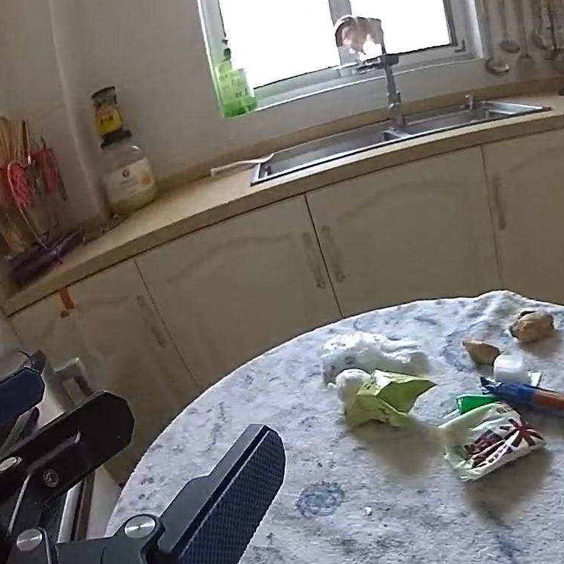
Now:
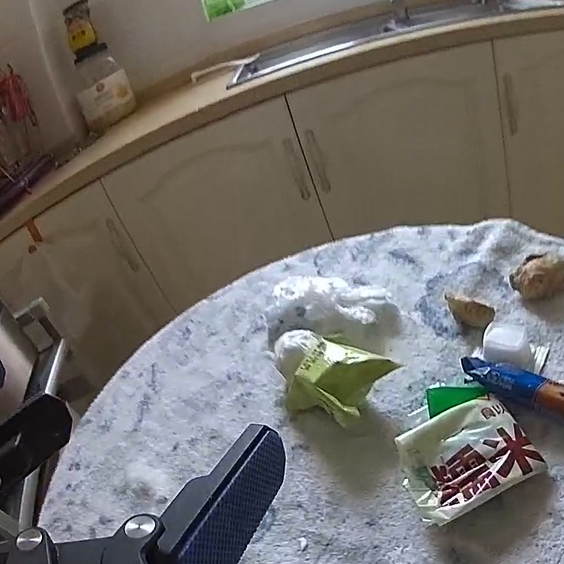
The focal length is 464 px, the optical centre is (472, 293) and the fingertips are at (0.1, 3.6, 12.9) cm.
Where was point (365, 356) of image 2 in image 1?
[410, 379]
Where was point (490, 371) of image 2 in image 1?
[501, 384]
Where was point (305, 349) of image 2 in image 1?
[363, 378]
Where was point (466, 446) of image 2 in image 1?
[487, 431]
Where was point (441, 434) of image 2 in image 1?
[470, 424]
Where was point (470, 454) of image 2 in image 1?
[491, 435]
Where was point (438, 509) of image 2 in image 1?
[472, 470]
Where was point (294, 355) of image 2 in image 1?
[354, 383]
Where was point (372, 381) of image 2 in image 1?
[415, 398]
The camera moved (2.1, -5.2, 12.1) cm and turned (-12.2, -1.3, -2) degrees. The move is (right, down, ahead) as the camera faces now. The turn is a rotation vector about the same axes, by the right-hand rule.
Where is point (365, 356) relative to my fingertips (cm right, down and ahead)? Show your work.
Same point in image 1: (410, 379)
Lens distortion: small
With the camera's turn undone = (410, 379) rotated by (12.2, 1.3, 2) degrees = (420, 277)
Shift in y = 277 − 356 = -79 px
Pixels from centre = 277 − 293 = -16 px
Depth = (focal length × move down − pixels from centre × move ahead) / shift = (464 × (-5.2) − (-16) × 12.1) / (-79) = (-2412.8 − (-193.6)) / (-79) = -2219.2 / (-79) = 28.1 cm
Right of the camera ≈ -6.7 cm
Down from the camera ≈ 3.9 cm
From the fingertips = (right, down, depth) − fingertips = (-6.7, 3.9, 28.1) − (0.1, 3.6, 12.9) = (-6.8, 0.3, 15.2) cm
Would closing now pinch that exact spot? no
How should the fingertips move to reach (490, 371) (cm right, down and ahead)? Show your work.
Same point in image 1: (501, 384)
Lens distortion: small
With the camera's turn undone = (501, 384) rotated by (12.2, 1.3, 2) degrees = (510, 285)
Shift in y = 285 − 371 = -86 px
Pixels from centre = 285 − 293 = -8 px
Depth = (focal length × move down − pixels from centre × move ahead) / shift = (464 × (-5.2) − (-8) × 12.1) / (-86) = (-2412.8 − (-96.8)) / (-86) = -2316 / (-86) = 26.9 cm
Right of the camera = (x − centre x) × depth / focal length = (490 − 472) × 26.9 / 464 = 1.0 cm
Down from the camera = (y − centre y) × depth / focal length = (371 − 293) × 26.9 / 464 = 4.5 cm
From the fingertips = (right, down, depth) − fingertips = (1.0, 4.5, 26.9) − (0.1, 3.6, 12.9) = (0.9, 0.9, 14.0) cm
Would closing now pinch that exact spot? no
